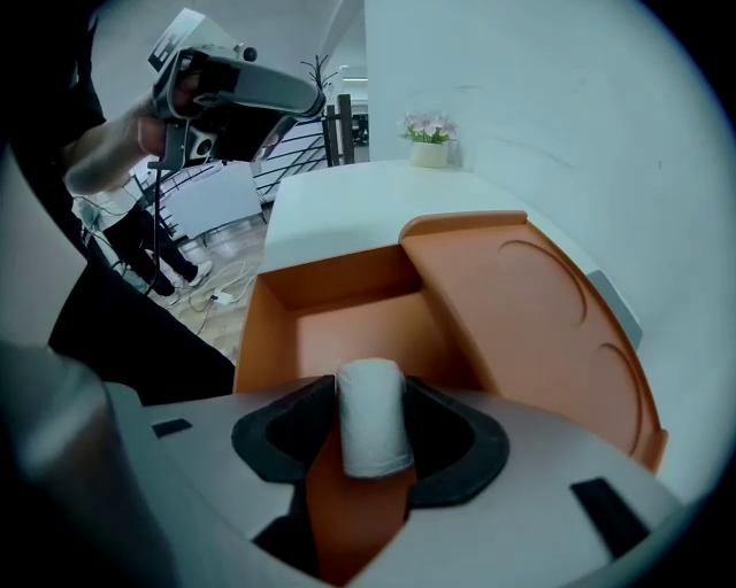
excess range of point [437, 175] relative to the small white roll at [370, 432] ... 355 millimeters
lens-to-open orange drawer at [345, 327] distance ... 146 millimeters
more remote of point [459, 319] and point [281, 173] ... Point [281, 173]
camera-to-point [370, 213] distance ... 289 millimeters
